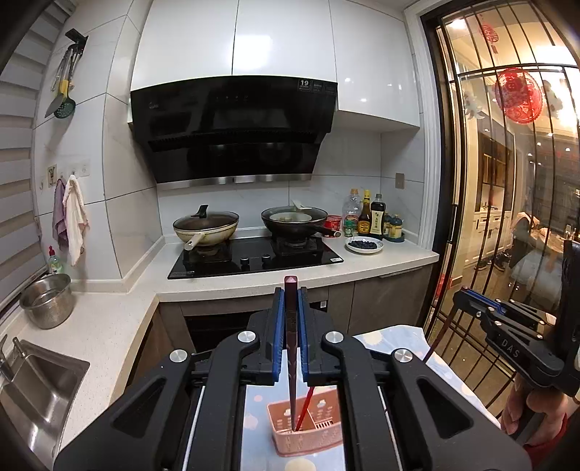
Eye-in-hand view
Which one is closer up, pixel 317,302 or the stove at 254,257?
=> pixel 317,302
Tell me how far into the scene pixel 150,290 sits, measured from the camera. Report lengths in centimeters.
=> 70.4
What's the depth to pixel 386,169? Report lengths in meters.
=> 1.370
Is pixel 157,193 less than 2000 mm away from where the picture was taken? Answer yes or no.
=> yes
